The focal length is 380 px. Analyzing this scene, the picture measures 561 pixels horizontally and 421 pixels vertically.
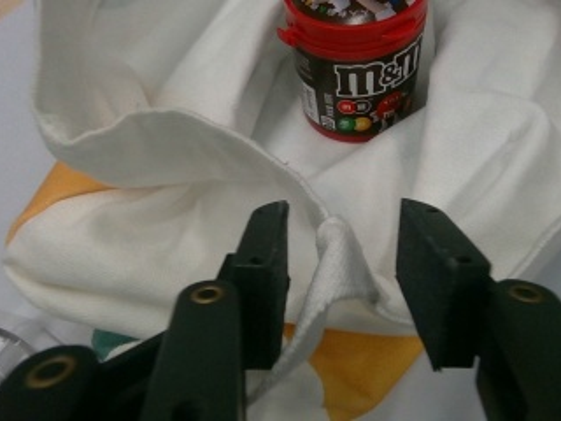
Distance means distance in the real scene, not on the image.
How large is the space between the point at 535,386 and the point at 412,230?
0.150 feet

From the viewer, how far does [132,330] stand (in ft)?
0.443

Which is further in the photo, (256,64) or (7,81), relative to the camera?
(7,81)

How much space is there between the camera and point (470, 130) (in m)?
0.158

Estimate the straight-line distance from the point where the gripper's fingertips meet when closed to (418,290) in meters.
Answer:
0.032

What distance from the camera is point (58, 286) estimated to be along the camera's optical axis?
0.461ft

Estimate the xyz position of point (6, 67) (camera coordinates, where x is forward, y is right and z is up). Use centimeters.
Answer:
(30.6, -21.1, 11.0)

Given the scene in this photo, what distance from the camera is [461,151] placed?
15.5 cm

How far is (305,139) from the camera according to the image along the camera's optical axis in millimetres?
217

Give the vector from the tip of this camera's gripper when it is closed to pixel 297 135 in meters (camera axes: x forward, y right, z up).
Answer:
(0.106, -0.007, 0.050)

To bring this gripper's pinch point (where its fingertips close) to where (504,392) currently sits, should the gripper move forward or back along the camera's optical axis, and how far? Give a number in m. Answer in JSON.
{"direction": "back", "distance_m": 0.055}

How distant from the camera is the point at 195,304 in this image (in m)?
0.067

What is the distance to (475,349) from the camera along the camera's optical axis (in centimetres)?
7.3

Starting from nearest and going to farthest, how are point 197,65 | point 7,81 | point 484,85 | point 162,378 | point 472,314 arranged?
point 162,378, point 472,314, point 484,85, point 197,65, point 7,81

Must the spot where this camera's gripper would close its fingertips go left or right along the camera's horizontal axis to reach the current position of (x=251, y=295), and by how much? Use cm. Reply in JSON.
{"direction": "left", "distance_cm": 2.3}

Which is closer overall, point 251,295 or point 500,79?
point 251,295

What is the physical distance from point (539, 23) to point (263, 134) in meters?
0.155

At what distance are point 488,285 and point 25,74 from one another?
0.343 meters

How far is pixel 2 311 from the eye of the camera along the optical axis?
0.199m

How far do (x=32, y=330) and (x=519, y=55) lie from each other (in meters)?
0.272

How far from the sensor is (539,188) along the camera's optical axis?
157 mm

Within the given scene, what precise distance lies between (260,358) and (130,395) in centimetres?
2.4

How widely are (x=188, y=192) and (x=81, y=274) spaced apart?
48 millimetres

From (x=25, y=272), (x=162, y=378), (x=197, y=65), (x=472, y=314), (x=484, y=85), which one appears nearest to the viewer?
(x=162, y=378)

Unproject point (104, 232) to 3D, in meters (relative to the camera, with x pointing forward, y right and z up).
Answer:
(0.147, -0.066, -0.008)

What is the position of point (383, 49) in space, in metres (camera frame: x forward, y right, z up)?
(0.159, 0.044, 0.068)
